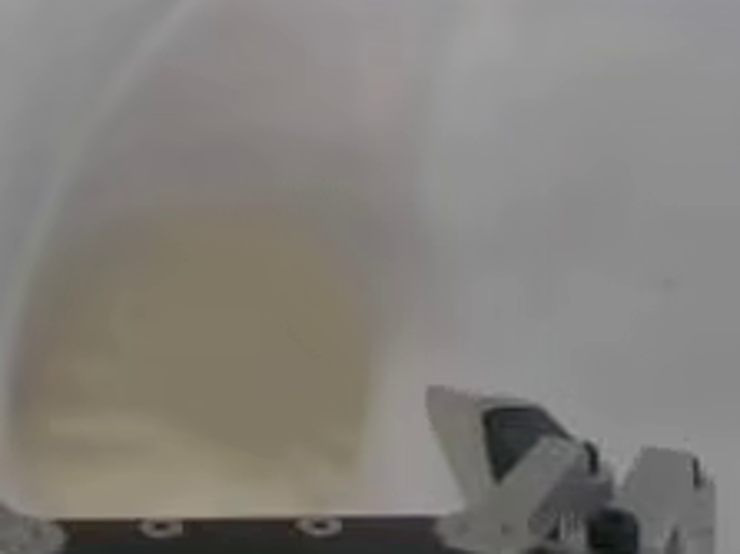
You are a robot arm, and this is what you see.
Q: How far off is the bun at pixel [190, 330] from the spot at [4, 58]?
A) 84 mm B) 59 mm
A: A
Q: Check whether the distance from the camera to the bun at pixel [190, 330] is below 400 mm.
A) No B) Yes
A: B
Q: So how far away from us is the spot at [413, 68] in this picture?
A) 470 mm B) 254 mm C) 137 mm
A: B
Q: What distance is the spot at [708, 127] from the camera at?
A) 521 mm B) 1040 mm C) 261 mm
A: C
Q: What's the depth to the spot at [330, 150]?
A) 432 mm B) 256 mm
A: B
Q: What's the depth of the spot at [4, 58] in this frame?
A) 265 mm B) 379 mm
A: A
Q: How far off is the spot at [174, 509] from the spot at [708, 127]?
A) 283 mm B) 152 mm
A: B
Q: What's the camera depth reading for the spot at [174, 509]?
A) 75 mm B) 268 mm C) 142 mm D) 40 mm
A: B
